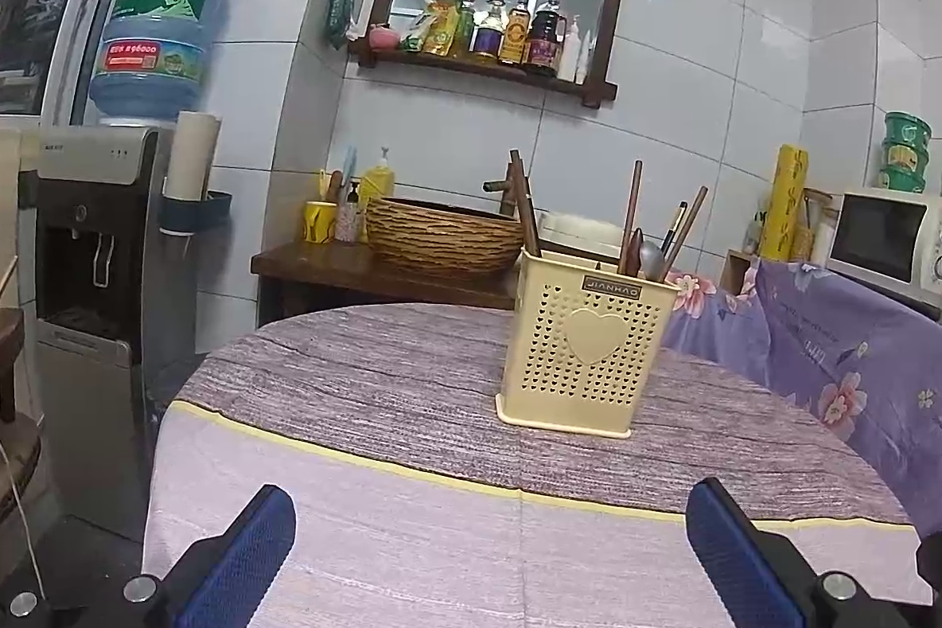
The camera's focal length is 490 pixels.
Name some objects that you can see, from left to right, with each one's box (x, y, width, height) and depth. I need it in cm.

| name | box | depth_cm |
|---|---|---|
| black water dispenser | [35, 127, 163, 414] | 74.1 |
| yellow pump bottle | [358, 146, 37, 96] | 126.1 |
| woven wicker basket | [366, 198, 157, 77] | 97.2 |
| beige plastic utensil holder | [496, 252, 182, 187] | 42.1 |
| wooden chopstick | [508, 149, 33, 108] | 44.3 |

